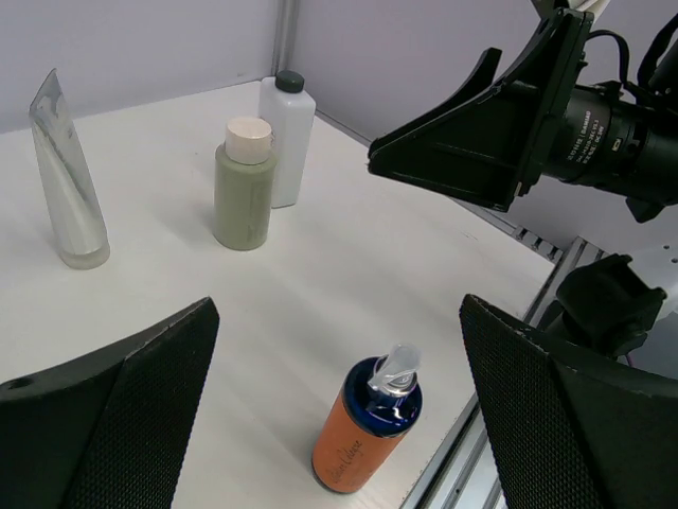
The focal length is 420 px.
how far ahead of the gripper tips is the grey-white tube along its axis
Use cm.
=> 20.3
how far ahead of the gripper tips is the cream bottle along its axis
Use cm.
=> 26.7
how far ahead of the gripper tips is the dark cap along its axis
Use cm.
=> 39.6
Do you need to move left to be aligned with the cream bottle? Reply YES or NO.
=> YES.
